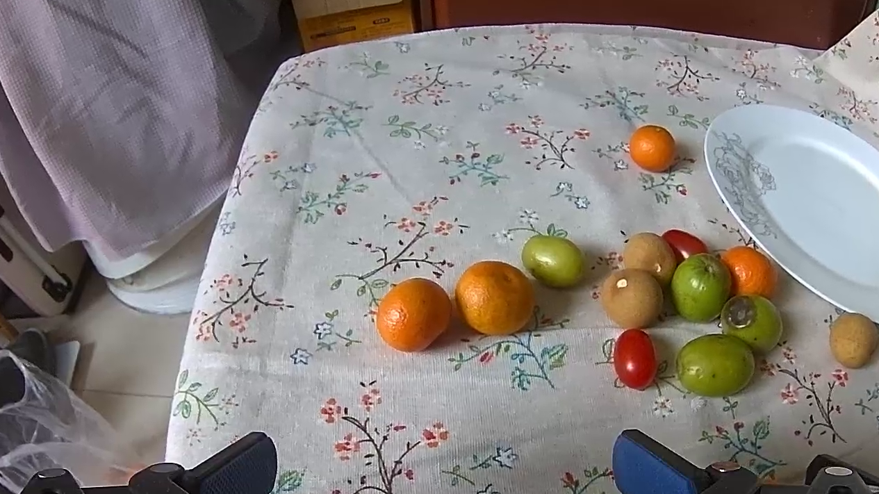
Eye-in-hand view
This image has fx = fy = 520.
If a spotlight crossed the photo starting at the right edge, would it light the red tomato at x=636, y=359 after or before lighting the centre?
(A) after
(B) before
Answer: B
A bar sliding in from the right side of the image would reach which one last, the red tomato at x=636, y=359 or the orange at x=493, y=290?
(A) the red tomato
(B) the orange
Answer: B
